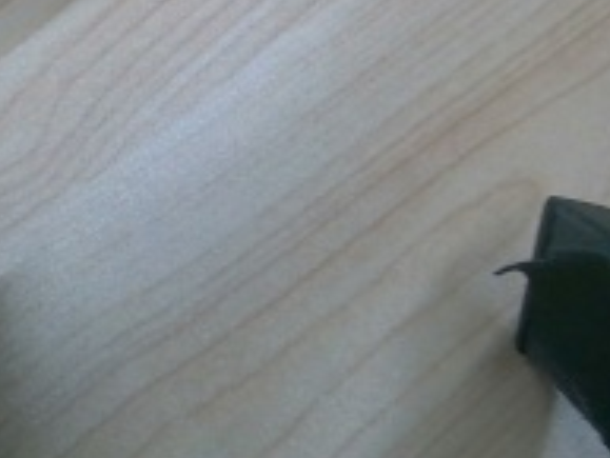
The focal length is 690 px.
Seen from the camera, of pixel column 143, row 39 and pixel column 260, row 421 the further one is pixel column 143, row 39.
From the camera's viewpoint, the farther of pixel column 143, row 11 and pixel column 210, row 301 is pixel column 143, row 11.
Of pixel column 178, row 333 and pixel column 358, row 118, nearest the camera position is pixel column 178, row 333.
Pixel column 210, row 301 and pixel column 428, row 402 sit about 3.4 cm from each other.
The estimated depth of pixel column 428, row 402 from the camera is 10.1 cm.
